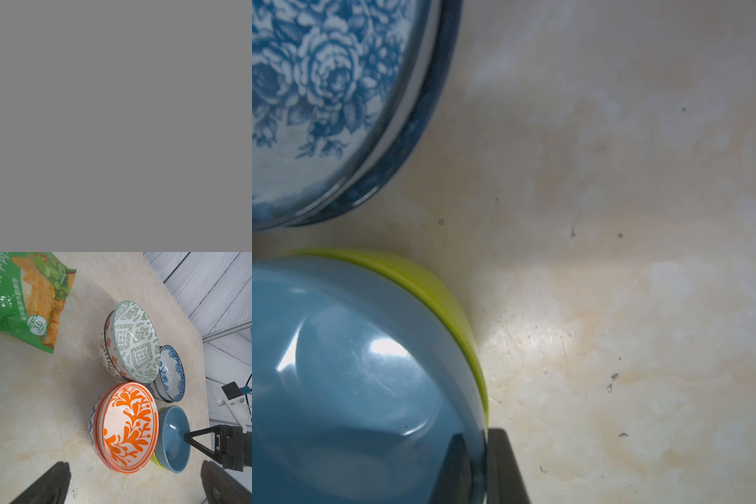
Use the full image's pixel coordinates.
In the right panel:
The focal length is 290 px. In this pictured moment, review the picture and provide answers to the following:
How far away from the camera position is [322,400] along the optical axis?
0.119 meters

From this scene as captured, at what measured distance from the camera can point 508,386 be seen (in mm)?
163

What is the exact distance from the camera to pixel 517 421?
0.559 ft

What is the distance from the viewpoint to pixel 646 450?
0.555 ft

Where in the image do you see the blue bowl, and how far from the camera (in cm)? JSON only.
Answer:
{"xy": [293, 378], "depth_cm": 11.5}

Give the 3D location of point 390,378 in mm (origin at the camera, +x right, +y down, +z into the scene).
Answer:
(-49, 51, 121)

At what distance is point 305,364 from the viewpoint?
0.116m

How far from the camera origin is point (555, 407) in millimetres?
165

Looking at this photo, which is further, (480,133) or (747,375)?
(747,375)

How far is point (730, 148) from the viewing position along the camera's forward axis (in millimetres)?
124

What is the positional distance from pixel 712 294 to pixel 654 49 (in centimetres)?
9.7

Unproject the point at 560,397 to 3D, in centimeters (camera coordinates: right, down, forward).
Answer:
(3.1, 7.5, 16.2)

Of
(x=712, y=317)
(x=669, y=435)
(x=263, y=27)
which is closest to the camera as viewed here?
(x=263, y=27)

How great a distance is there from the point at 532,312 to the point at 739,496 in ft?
0.513

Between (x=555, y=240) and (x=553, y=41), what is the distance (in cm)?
7.2

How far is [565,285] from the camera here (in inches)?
5.65

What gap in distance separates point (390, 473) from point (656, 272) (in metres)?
0.142

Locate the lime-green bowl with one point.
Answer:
[433,281]

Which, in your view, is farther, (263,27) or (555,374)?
(555,374)
